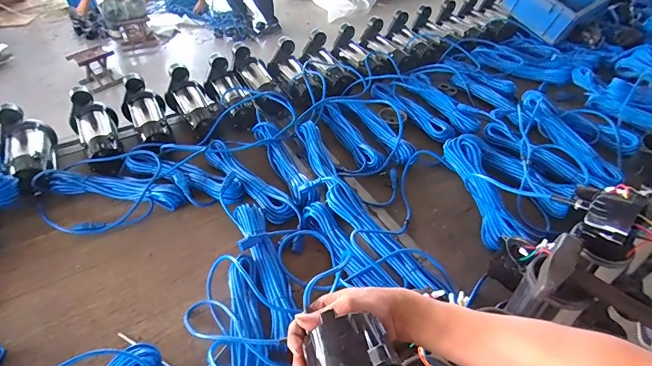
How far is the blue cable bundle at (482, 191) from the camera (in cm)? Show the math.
Edge pixels: (454, 137), (508, 237)
True span ~ 27.5 cm
Span in pixels = sqrt((508 - 454)**2 + (237 - 137)**2) = 114 px
Focal length ~ 380 px
Depth = focal length * true span / span in pixels = 380 * 27.5 / 114 = 91.7 cm
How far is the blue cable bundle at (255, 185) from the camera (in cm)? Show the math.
Edge pixels: (211, 142), (289, 219)
True span ~ 27.6 cm
Span in pixels = sqrt((289 - 211)**2 + (219 - 142)**2) = 110 px
Depth = focal length * true span / span in pixels = 380 * 27.6 / 110 = 95.3 cm
